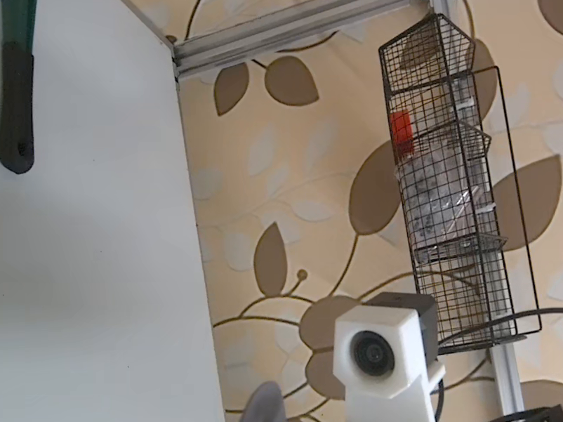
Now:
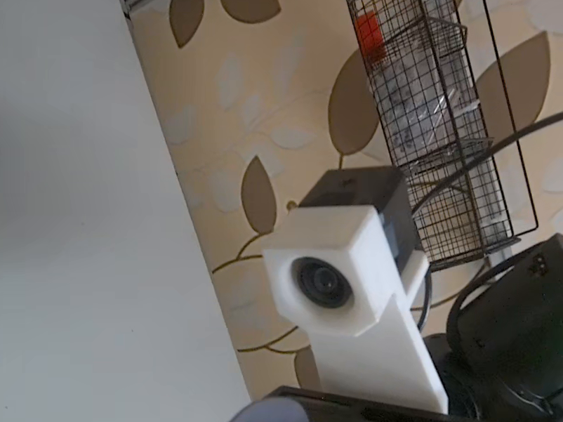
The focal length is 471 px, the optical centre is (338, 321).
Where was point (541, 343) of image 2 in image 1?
moved
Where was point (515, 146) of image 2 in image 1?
[525, 250]
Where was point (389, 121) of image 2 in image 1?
[412, 206]
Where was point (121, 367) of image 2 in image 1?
[109, 402]
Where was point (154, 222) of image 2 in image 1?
[167, 266]
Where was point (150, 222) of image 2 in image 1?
[164, 264]
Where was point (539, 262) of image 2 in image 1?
moved
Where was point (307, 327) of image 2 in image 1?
moved
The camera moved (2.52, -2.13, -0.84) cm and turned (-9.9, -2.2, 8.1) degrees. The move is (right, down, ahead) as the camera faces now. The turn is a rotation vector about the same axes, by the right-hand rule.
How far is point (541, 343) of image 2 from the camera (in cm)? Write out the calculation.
In image 1: it moved, so can't triangulate
Depth by eye ≈ 24.0 cm
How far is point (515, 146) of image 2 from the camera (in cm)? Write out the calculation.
In image 1: (525, 250)
Lens distortion: small, but non-square pixels can throw off triangulation
Depth by eye ≈ 63.6 cm
